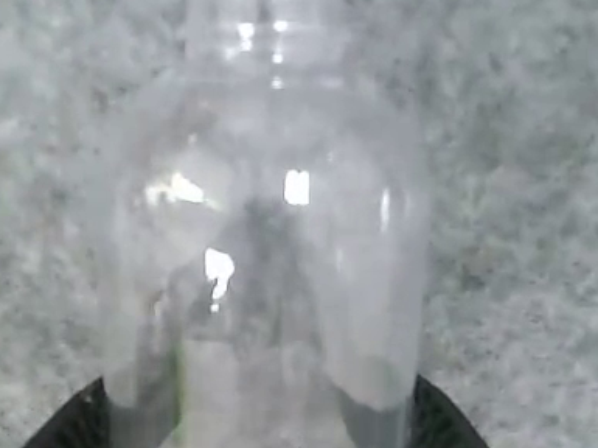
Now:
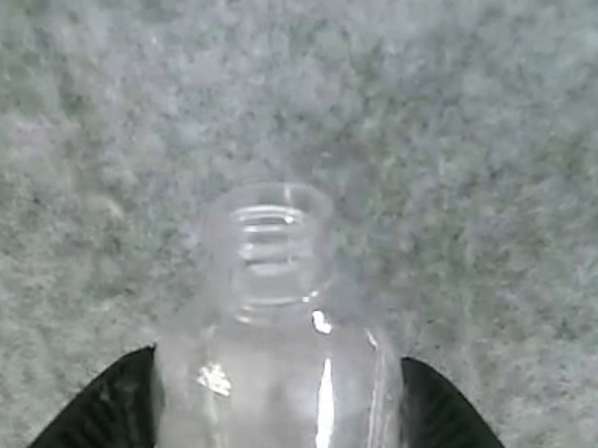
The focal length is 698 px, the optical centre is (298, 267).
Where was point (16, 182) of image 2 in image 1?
out of view
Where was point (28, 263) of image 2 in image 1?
out of view
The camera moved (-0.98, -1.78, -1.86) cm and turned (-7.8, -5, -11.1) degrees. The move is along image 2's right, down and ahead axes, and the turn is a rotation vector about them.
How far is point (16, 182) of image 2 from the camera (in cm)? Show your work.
Match in image 1: out of view, so can't triangulate
Depth ≈ 13.0 cm
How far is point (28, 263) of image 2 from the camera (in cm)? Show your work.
Match in image 1: out of view, so can't triangulate
Depth ≈ 13.8 cm
